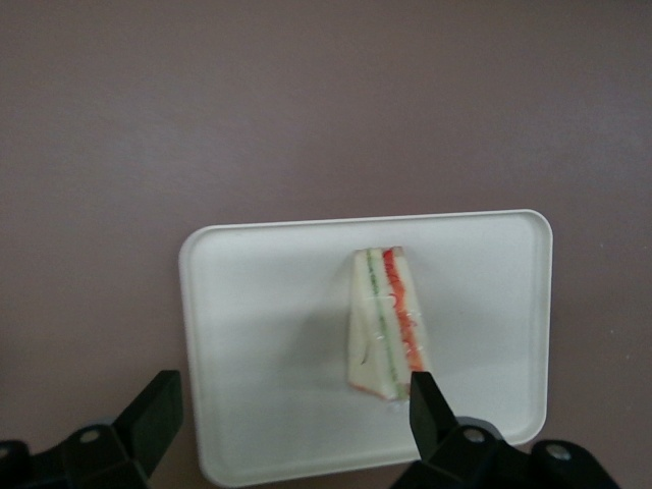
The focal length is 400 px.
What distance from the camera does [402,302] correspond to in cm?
35.5

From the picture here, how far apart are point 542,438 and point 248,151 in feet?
1.49

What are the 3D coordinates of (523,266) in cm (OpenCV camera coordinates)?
(20.7, 1.8, 42.0)

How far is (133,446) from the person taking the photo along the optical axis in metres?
0.11

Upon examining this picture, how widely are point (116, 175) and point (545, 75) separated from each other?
428mm

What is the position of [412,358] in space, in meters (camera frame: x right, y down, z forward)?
(0.074, 0.096, 0.350)

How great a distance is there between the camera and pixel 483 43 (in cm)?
38.6

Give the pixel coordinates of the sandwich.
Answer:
[385, 321]

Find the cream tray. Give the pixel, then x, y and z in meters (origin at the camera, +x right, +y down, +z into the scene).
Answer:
[265, 306], at (-0.062, 0.055, 0.384)

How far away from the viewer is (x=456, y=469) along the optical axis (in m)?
0.09

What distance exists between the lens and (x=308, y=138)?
1.223ft

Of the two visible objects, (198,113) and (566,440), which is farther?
(566,440)

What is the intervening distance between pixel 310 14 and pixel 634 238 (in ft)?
1.37

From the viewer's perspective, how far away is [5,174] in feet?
1.11

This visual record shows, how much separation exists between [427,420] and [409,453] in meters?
0.35

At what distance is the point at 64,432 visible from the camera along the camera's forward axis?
1.225 feet

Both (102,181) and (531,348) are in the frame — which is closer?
(102,181)

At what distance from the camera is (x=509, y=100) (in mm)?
397

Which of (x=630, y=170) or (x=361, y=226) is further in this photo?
(x=630, y=170)
